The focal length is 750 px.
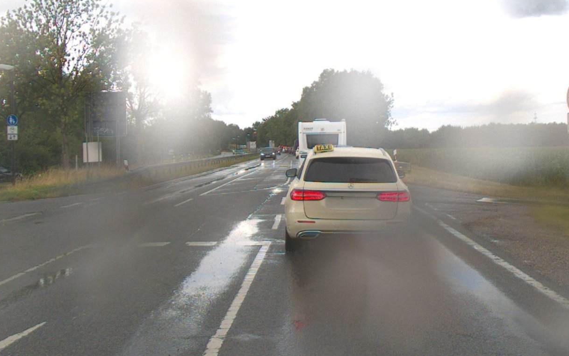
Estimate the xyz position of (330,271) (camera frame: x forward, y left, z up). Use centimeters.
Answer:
(960, -58, -113)

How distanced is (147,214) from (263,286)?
407 inches

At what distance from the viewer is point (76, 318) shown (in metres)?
7.09

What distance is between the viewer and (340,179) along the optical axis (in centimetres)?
1009

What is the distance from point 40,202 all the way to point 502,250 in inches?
718

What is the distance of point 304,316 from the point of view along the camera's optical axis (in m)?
9.95

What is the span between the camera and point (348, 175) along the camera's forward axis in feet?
32.9

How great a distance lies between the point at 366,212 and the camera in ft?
32.8

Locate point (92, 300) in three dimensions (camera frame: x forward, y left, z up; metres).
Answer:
(7.96, 1.97, -1.20)

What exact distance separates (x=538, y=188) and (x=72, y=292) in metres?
26.4

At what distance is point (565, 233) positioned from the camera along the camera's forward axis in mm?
13892

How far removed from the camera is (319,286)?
10.00m

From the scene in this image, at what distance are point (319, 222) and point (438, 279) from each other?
1875 millimetres

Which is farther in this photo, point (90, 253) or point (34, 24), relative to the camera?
point (34, 24)

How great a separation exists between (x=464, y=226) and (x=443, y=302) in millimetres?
7121

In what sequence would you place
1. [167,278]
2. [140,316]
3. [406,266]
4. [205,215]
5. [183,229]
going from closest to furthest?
[140,316]
[167,278]
[406,266]
[183,229]
[205,215]

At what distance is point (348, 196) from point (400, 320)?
332 cm

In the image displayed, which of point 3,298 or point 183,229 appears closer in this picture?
point 3,298

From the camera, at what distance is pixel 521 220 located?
16.5 meters

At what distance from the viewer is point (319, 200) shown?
33.0 ft

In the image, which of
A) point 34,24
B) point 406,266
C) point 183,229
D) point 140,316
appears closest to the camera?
point 140,316

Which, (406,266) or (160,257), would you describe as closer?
(406,266)

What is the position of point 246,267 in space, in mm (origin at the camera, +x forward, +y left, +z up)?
(9804, 488, -1099)
